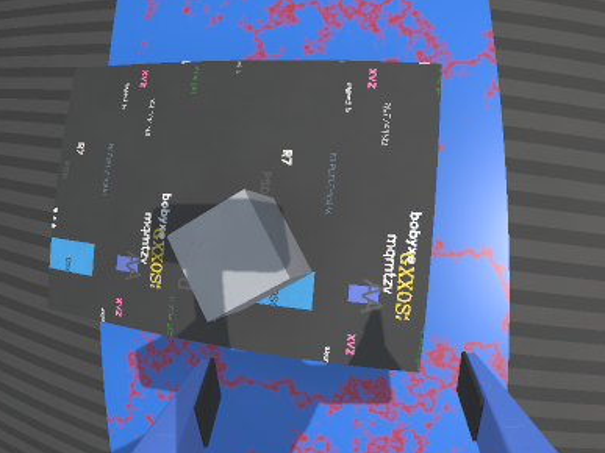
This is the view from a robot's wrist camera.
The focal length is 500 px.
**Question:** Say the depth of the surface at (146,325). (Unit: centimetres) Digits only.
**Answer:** 26.8

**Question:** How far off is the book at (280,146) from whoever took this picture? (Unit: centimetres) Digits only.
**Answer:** 25.2

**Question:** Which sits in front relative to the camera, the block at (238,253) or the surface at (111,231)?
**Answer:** block at (238,253)

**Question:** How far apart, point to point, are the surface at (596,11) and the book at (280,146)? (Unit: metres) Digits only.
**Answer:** 0.210

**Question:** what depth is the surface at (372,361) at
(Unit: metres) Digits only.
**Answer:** 0.237

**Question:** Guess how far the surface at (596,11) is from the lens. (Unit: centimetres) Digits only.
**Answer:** 24.5

